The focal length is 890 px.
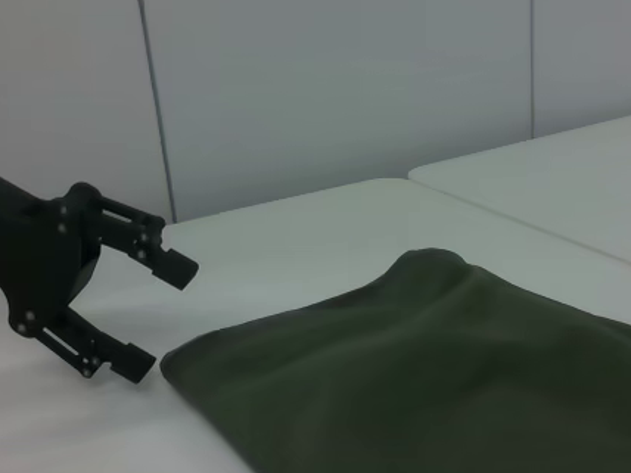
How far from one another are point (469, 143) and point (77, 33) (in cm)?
40.1

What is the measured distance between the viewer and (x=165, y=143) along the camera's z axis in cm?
78.5

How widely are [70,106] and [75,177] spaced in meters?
0.060

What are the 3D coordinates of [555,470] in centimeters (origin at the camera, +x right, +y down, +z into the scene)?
(9.9, 9.7, 37.4)

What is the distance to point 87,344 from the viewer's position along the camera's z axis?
47.6 centimetres

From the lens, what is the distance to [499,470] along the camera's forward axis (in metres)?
0.378

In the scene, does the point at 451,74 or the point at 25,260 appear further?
the point at 451,74

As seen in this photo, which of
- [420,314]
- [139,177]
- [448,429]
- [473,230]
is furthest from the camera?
[139,177]

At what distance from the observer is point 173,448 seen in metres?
0.428

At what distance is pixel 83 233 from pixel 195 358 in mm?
99

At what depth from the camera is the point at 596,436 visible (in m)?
0.395

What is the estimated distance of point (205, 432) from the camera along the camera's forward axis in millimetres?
438

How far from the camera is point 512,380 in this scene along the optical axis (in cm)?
44.3

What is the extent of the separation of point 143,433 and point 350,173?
46.5 cm

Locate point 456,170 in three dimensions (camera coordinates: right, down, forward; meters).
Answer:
(0.131, -0.062, 0.831)

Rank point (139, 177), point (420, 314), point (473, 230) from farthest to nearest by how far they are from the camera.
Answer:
point (139, 177) → point (473, 230) → point (420, 314)

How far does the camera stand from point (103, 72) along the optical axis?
746 mm

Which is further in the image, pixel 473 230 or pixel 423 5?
pixel 423 5

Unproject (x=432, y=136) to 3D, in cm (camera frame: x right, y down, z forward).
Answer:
(11.7, -10.0, 88.9)

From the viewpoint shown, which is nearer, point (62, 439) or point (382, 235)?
point (62, 439)

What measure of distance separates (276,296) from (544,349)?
189 millimetres

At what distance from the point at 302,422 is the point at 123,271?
286mm

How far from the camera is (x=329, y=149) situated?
84.9 cm
